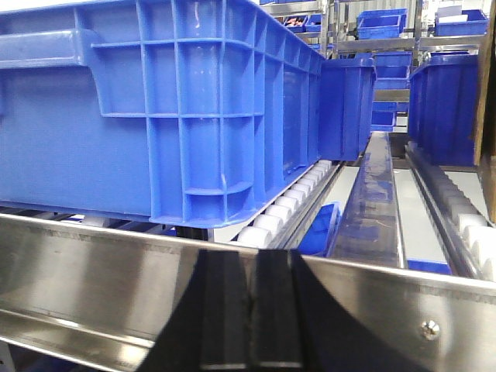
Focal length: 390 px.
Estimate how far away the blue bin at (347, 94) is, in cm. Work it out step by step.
Actual span ≈ 17.1 cm
Edges: (344, 159), (349, 59)
Span in pixels = √((349 − 344)² + (159 − 59)²) = 100 px
Distance from the camera = focal length × actual span ÷ span in pixels = 390 × 17.1 ÷ 100 = 66.7 cm
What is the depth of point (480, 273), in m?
0.28
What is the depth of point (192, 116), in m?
0.28
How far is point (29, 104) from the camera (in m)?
0.32
